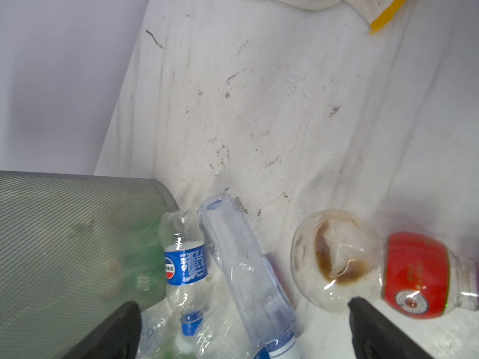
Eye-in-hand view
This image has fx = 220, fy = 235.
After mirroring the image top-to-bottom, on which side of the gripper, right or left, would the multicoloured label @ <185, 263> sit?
Left
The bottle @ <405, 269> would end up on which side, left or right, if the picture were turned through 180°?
Left
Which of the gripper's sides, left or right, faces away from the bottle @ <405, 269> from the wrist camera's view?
Left
